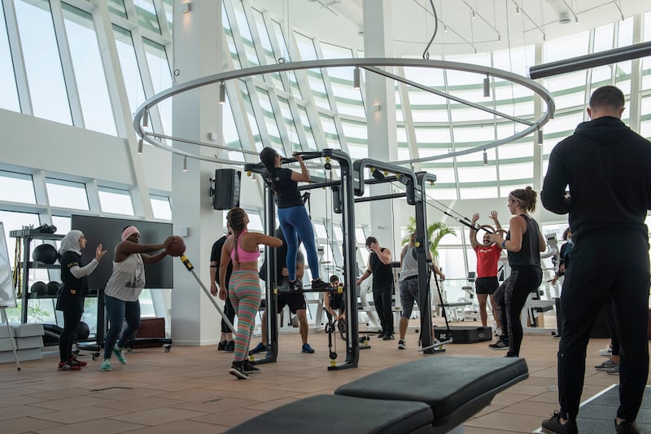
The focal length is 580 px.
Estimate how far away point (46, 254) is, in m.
7.559
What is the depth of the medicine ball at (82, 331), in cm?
792.6
